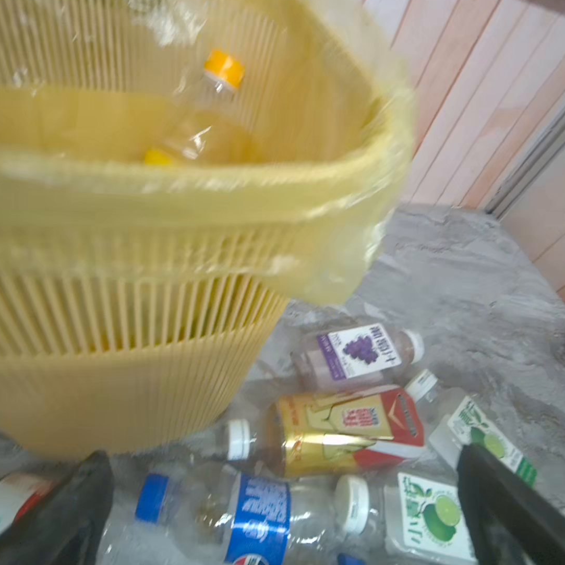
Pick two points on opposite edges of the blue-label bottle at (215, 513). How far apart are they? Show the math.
Actual size ≈ 16.0 cm
Endpoints: (138, 502), (344, 532)
Apparent size = sqrt((344 - 138)^2 + (532 - 502)^2) = 208 px
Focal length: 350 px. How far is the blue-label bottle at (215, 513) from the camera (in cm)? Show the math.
Depth = focal length * actual size / apparent size = 350 * 16.0 / 208 = 26.9 cm
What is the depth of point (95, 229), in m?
0.10
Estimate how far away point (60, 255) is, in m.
0.10
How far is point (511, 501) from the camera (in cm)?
7.3
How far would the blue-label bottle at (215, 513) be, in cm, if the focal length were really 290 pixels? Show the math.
Depth = focal length * actual size / apparent size = 290 * 16.0 / 208 = 22.3 cm
